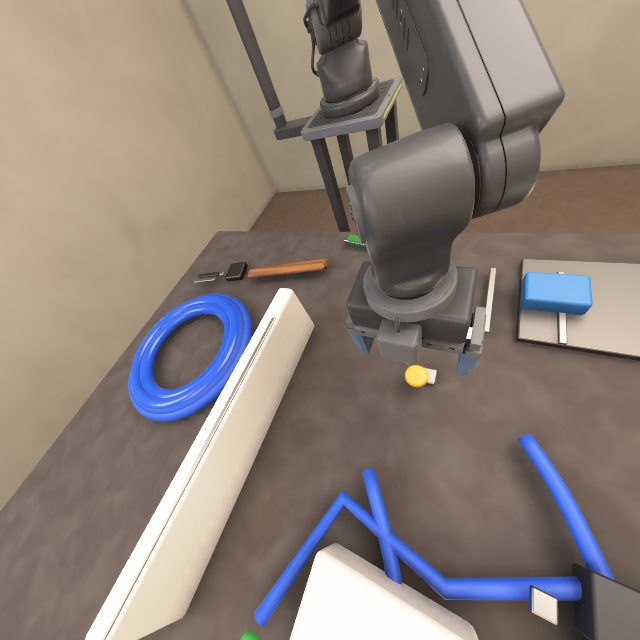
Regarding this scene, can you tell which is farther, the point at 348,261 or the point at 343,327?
the point at 348,261

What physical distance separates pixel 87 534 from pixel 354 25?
100.0 centimetres

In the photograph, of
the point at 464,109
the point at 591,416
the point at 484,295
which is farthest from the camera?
the point at 484,295

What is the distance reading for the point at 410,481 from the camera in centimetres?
33.9

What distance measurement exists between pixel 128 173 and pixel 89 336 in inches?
34.52

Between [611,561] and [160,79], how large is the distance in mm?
2282

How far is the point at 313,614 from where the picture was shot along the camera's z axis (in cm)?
23.8

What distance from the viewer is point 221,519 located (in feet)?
1.196

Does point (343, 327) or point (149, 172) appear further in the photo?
point (149, 172)

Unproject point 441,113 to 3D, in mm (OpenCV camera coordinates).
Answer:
(69, -117, 148)

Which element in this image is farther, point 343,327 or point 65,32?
point 65,32

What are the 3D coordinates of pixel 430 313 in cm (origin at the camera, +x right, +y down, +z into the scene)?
(7.9, -0.5, 18.8)

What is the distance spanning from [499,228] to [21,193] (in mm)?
2205

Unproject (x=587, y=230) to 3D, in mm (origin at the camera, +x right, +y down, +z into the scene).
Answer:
(1261, -422, 1234)

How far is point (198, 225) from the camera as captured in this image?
1.782 metres

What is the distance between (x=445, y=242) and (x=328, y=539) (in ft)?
1.235

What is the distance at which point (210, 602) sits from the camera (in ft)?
1.103

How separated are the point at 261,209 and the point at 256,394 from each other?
2216mm

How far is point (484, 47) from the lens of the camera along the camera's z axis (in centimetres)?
11.8

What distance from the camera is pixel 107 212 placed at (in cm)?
133.0

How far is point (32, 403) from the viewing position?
3.928 feet

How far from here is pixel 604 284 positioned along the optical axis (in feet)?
1.257

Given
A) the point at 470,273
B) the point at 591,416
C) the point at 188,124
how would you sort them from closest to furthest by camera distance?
the point at 470,273 → the point at 591,416 → the point at 188,124
